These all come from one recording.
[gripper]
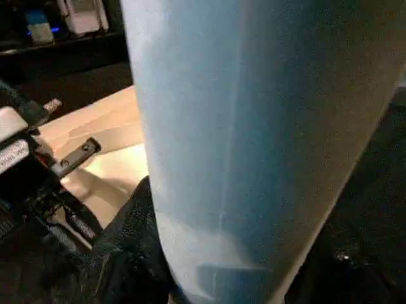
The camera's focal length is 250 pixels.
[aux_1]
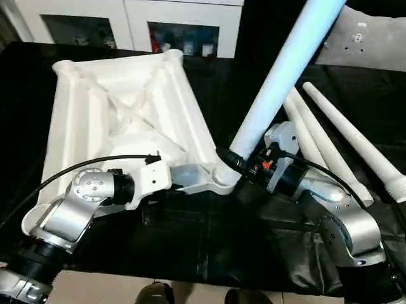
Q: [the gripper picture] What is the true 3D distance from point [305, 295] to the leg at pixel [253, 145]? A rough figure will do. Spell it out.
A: Two inches.
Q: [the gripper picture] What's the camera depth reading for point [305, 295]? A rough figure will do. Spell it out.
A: Three inches.
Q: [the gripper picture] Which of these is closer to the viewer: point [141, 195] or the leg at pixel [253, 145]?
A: The leg at pixel [253, 145].
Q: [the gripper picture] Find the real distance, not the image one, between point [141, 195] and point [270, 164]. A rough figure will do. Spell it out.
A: Two inches.
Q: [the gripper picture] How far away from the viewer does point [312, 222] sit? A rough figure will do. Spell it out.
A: Two inches.
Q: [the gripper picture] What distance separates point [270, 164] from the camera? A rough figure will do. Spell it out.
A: Two inches.
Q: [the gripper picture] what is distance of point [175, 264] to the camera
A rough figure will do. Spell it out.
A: Three inches.
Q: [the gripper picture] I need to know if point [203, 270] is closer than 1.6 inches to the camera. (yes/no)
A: No.
